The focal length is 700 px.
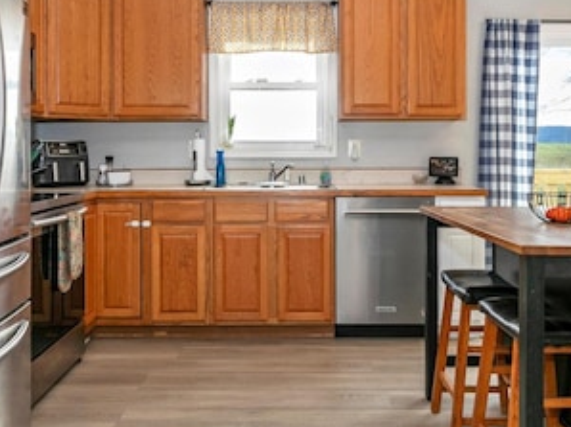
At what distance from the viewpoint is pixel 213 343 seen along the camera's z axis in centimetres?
428

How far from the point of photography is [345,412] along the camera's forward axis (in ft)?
10.3

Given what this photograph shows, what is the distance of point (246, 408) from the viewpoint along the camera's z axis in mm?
3197

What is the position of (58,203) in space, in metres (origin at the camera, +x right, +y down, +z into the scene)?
(-1.13, -0.05, 3.41)

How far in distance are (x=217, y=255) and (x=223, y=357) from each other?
63 cm

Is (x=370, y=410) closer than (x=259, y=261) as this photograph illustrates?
Yes

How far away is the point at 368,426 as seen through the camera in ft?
9.86

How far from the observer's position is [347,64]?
4520mm

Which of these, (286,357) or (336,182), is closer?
(286,357)

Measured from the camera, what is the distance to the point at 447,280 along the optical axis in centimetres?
298

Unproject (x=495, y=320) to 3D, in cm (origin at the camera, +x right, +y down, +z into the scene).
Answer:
(67, 34, 231)

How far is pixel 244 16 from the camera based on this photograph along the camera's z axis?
4697 mm

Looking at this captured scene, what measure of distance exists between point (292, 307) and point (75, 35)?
7.18 ft

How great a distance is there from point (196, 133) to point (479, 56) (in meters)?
2.05

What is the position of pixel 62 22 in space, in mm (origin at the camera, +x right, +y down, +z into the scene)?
(-1412, -1212, 4264)

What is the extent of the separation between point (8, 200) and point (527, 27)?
3.81 metres

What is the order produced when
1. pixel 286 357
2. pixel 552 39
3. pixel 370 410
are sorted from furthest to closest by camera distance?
pixel 552 39 → pixel 286 357 → pixel 370 410

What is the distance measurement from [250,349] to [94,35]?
7.25 feet

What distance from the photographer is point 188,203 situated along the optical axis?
14.0 feet

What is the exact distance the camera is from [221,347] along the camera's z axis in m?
4.19

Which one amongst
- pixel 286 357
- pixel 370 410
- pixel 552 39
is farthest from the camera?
pixel 552 39

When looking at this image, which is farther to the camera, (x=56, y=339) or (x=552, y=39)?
(x=552, y=39)

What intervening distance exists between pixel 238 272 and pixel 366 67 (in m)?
1.56
